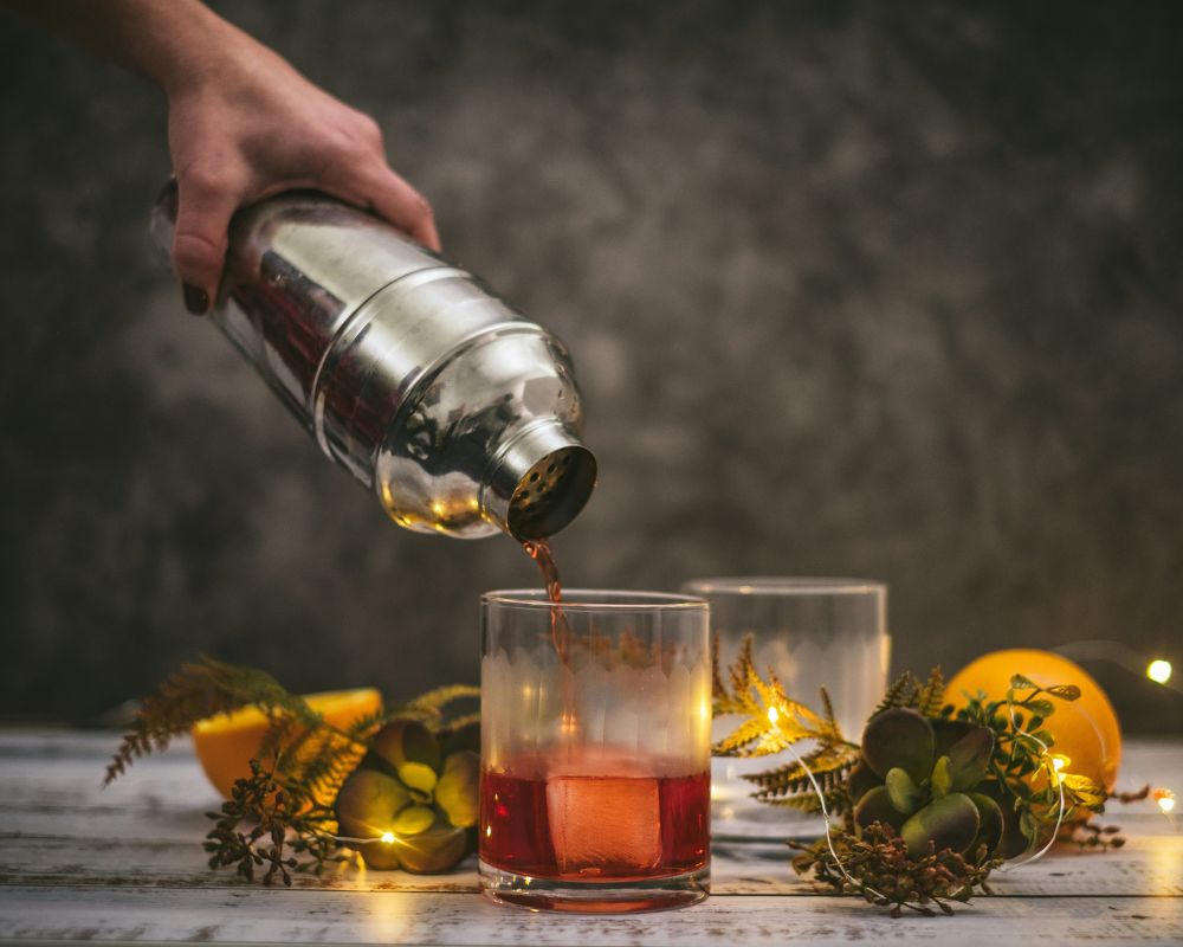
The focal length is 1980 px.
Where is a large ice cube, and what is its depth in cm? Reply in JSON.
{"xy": [603, 817], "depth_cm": 61.5}
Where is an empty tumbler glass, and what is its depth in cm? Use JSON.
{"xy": [801, 664], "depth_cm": 73.2}
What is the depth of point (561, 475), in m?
0.698
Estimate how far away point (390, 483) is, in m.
0.677
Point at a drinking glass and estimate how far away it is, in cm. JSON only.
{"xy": [595, 751], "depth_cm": 62.0}
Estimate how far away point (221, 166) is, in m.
0.749
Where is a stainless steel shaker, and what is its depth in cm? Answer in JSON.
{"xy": [405, 369], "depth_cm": 66.9}
